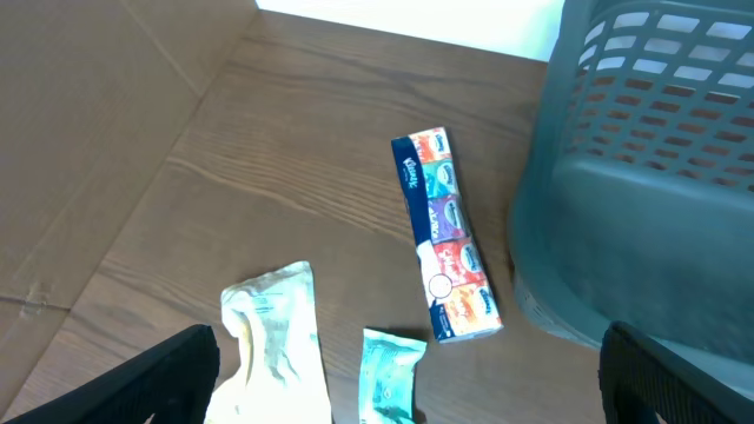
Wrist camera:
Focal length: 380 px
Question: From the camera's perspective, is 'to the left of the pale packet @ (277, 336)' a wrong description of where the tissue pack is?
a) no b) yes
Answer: b

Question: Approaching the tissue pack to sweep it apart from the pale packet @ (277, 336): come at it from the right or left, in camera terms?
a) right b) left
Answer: b

